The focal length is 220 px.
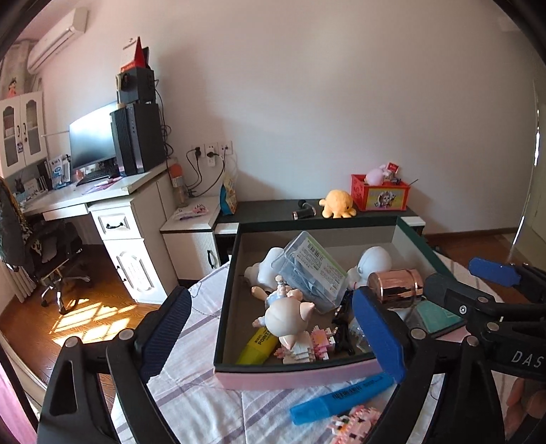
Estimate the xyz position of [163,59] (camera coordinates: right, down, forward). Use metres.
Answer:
(-0.656, -0.989, 0.929)

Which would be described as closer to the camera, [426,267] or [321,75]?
[426,267]

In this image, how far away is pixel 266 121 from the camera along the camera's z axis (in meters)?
1.146

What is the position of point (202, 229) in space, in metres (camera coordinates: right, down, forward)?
(-0.340, 0.036, 1.015)

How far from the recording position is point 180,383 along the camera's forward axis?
0.159 metres

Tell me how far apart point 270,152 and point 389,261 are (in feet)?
3.628

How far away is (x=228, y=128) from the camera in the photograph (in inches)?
45.55

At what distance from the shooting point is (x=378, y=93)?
104.9 centimetres

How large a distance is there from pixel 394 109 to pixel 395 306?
1358 millimetres

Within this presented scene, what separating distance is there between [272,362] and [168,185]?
1.153m

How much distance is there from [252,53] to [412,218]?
1.301 meters

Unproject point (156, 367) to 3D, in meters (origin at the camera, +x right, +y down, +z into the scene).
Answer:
(-0.043, 0.054, 0.059)

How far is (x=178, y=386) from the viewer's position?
155 mm

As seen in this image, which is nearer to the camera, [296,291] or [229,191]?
[296,291]

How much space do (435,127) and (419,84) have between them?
1.060ft

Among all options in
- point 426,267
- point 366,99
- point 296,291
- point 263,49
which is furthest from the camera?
point 366,99

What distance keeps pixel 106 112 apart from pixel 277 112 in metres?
1.053

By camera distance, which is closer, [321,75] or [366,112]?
[321,75]

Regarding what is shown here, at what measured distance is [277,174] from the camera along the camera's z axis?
128.9cm

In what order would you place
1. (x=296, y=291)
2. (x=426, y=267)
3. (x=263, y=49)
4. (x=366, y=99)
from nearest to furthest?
(x=296, y=291) → (x=426, y=267) → (x=263, y=49) → (x=366, y=99)

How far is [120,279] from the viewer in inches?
49.67

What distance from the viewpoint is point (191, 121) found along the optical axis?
1.127 meters

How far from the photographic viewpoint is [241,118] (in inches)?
44.76
